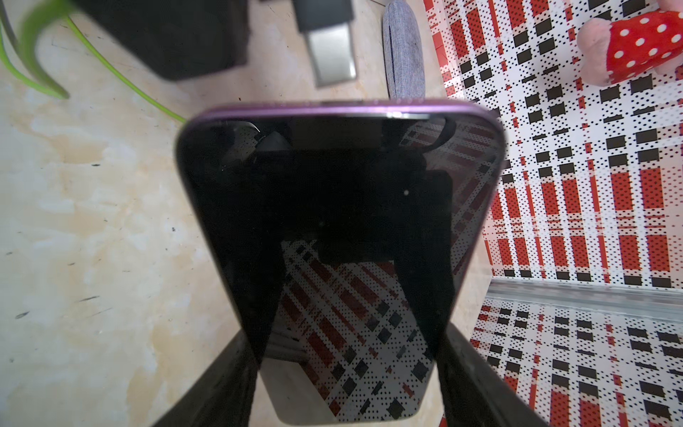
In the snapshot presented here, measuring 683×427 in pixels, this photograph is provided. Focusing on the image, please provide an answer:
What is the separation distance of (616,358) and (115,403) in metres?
0.67

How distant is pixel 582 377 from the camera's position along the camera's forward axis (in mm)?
401

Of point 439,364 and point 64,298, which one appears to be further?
point 64,298

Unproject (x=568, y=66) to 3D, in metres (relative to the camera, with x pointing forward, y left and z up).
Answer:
(0.429, -0.405, 0.242)

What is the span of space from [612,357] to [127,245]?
687 mm

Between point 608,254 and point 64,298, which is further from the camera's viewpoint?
point 608,254

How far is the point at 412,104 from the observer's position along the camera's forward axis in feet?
0.18

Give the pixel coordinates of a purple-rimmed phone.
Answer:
(333,203)

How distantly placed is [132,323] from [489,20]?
67.9 centimetres

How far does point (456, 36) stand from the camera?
0.53 m

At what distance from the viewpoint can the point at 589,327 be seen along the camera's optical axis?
0.47 meters

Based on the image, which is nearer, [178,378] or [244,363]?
[244,363]

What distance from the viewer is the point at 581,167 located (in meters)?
0.46

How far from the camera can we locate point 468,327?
475 millimetres

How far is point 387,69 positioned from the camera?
13.92 inches

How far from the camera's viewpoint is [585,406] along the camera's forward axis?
0.37 metres

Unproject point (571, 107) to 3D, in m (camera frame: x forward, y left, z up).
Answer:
(0.445, -0.425, 0.179)
